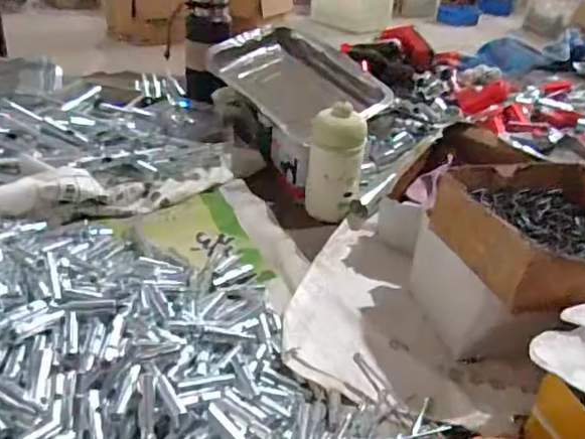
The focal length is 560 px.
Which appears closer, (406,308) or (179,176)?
(406,308)

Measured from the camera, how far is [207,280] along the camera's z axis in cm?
59.7

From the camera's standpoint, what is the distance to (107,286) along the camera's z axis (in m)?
0.497

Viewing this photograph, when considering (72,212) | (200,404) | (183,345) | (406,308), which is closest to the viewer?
(200,404)

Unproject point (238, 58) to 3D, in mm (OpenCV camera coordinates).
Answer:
(-85, -252, 882)

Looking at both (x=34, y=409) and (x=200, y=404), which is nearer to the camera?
(x=34, y=409)

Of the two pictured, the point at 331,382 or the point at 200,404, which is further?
the point at 331,382

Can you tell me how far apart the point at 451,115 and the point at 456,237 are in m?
0.406

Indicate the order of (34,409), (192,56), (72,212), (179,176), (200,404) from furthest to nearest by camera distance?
(192,56)
(179,176)
(72,212)
(200,404)
(34,409)

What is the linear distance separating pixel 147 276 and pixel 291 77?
0.451 metres

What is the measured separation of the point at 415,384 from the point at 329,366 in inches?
2.99

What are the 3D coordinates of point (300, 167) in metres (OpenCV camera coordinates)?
(0.011, -0.071, 0.771)

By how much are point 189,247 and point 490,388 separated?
35.4 cm

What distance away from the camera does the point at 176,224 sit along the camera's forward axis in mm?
689

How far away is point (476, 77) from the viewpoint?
127.8cm

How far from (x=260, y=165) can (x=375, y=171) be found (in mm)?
168

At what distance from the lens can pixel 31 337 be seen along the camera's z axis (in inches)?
16.22

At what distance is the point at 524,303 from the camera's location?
43.7 cm

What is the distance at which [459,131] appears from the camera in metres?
0.694

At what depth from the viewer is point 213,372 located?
0.446m

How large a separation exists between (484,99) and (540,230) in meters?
0.558

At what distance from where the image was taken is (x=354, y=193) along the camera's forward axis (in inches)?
28.75

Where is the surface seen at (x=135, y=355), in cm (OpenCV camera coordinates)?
(-11.8, 10.3, 42.3)
